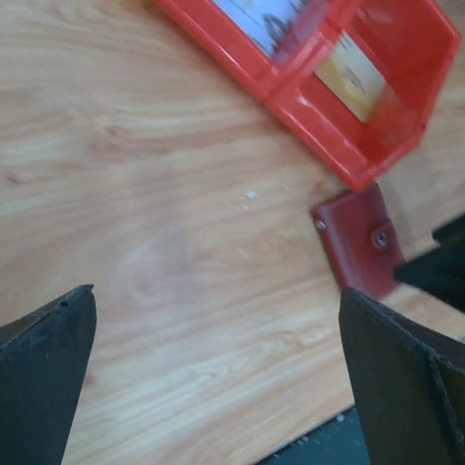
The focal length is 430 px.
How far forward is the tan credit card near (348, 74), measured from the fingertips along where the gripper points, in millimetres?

~324 millimetres

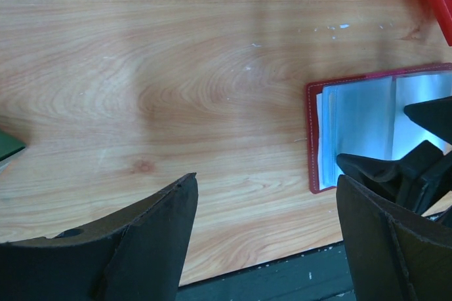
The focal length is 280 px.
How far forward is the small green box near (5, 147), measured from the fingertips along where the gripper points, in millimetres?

~24 millimetres

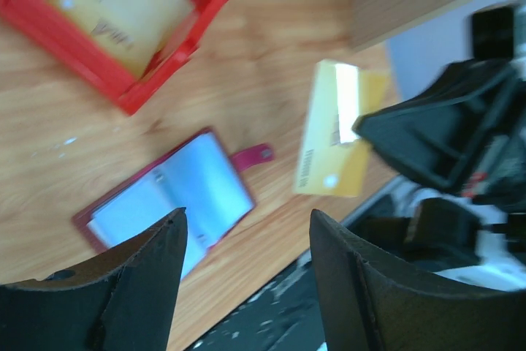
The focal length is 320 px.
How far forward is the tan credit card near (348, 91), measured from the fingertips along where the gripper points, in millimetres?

~87 millimetres

